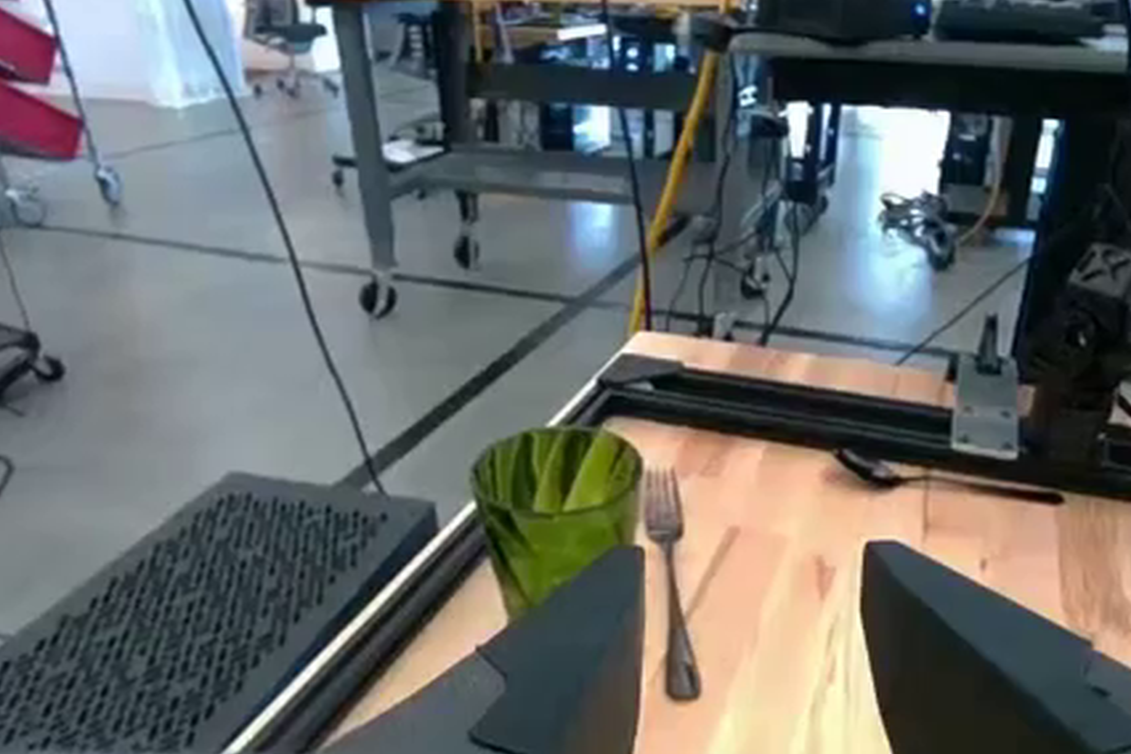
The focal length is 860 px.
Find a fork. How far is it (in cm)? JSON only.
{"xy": [662, 497], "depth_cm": 63.3}
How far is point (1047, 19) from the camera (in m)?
0.83
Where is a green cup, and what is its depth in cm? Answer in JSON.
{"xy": [556, 479], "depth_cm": 49.1}
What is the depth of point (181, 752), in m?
0.61
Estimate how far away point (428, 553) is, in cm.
55.8
